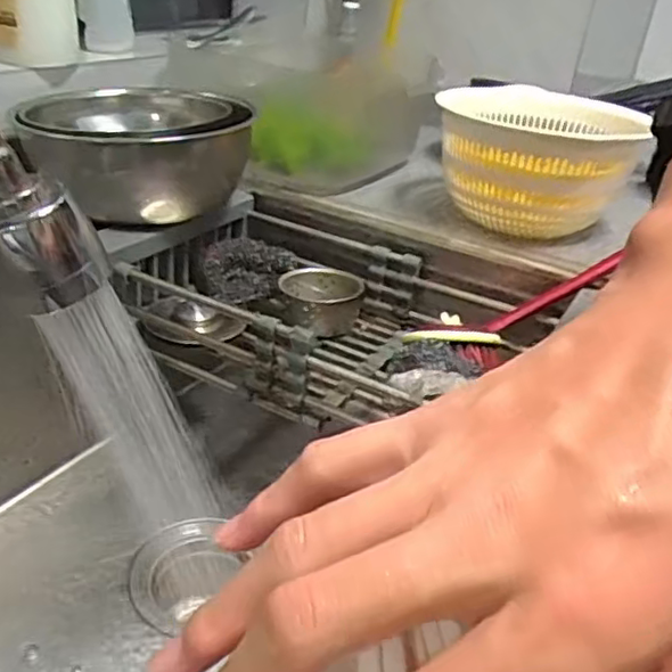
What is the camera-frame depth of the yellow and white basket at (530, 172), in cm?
66.1
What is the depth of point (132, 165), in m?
0.585
